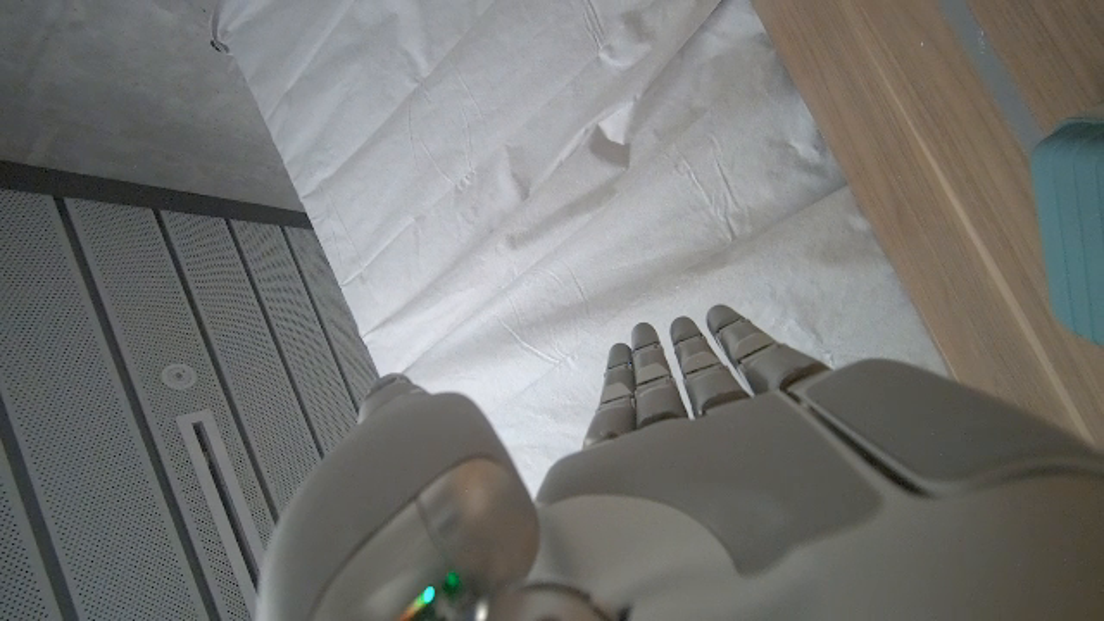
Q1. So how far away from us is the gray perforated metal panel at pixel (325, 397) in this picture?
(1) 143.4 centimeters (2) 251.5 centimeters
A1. 1

